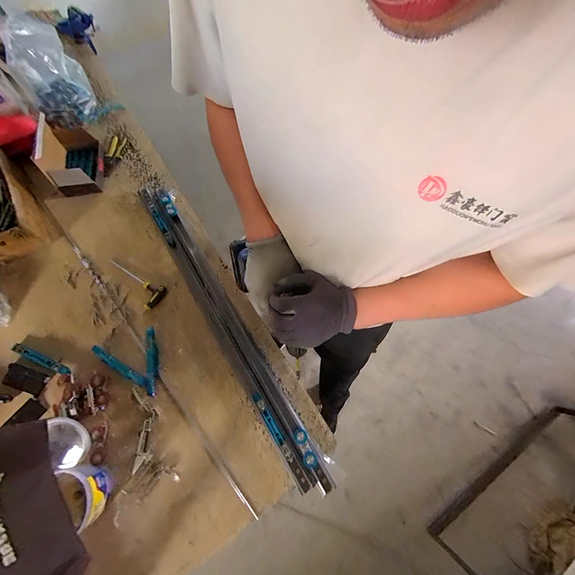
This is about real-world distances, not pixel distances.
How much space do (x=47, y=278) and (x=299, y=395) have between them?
763 millimetres

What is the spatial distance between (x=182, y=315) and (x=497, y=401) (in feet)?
5.773

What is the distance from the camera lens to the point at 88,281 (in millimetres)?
748

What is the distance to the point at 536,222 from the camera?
23.0 centimetres

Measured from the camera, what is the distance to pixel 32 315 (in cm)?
71.1

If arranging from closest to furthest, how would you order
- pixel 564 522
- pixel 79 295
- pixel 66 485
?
pixel 66 485
pixel 79 295
pixel 564 522

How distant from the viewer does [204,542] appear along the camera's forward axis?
0.542 m

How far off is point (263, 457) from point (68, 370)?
520 mm

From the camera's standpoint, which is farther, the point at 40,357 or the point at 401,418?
the point at 401,418

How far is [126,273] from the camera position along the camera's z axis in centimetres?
76.4

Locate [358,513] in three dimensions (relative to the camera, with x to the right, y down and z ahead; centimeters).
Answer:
(32.9, 104.5, 124.6)

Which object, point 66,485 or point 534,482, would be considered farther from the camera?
point 534,482

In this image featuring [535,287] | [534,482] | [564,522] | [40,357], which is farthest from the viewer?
[534,482]

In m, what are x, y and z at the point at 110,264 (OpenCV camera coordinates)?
(-0.502, -0.066, 0.766)

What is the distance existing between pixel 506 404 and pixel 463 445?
37.3cm

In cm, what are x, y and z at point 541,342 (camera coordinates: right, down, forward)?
(168.4, 36.5, 179.1)

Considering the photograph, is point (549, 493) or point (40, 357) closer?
point (40, 357)

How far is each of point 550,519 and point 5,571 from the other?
82.29 inches

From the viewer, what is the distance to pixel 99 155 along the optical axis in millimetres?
890

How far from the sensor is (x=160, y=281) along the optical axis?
75.1 centimetres

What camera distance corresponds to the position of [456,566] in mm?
1215

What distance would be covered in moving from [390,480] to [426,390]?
0.500 meters

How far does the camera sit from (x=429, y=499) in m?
1.357
